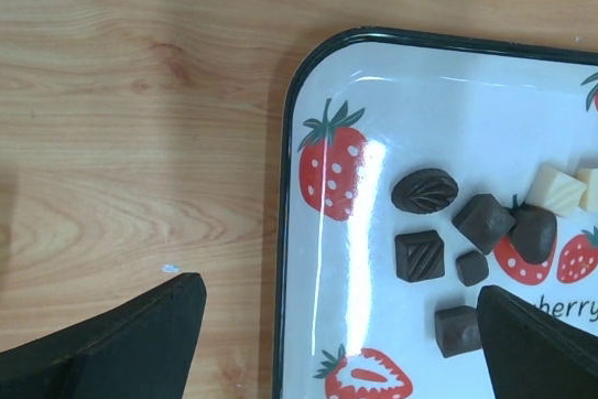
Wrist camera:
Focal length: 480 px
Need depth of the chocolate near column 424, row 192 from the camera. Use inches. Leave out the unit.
10.3
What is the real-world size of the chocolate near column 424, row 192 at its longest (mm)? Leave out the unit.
36
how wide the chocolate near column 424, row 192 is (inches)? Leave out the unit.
1.0
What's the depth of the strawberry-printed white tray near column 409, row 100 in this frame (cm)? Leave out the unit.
25.6
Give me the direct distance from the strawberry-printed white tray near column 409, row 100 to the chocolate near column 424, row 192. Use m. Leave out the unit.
0.050
